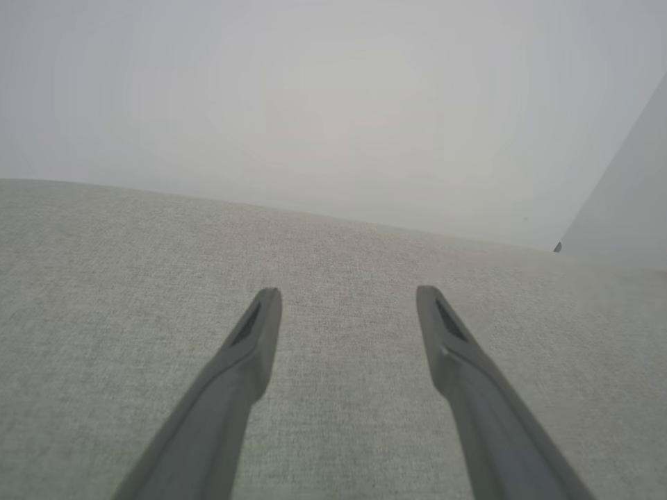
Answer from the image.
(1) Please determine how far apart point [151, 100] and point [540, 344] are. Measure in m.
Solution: 0.539 metres
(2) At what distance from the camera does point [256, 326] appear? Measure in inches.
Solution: 3.5 inches
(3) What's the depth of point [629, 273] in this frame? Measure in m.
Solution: 0.340 metres
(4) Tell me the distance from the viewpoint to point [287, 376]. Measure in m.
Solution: 0.174 metres
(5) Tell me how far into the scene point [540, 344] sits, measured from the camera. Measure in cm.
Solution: 22.1 centimetres
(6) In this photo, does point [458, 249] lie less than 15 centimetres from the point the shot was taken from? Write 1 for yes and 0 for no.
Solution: 0
